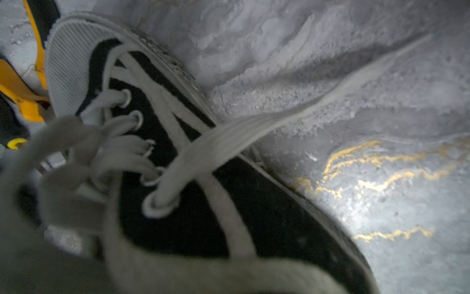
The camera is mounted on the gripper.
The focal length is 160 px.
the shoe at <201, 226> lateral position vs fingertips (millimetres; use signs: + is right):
-11
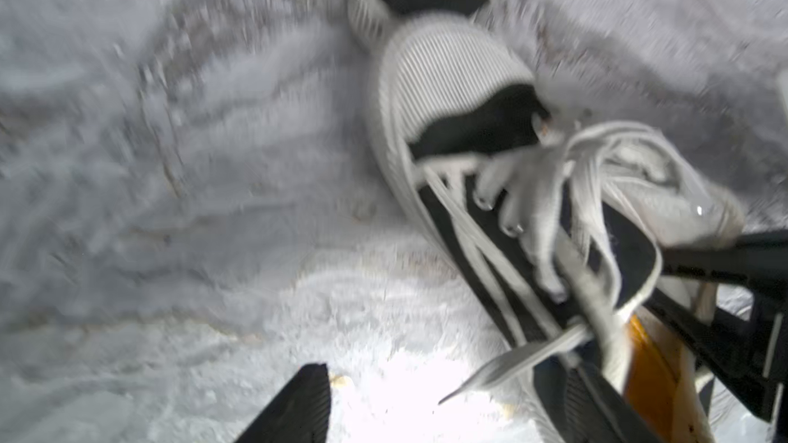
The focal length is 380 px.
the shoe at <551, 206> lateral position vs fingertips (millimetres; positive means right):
+39
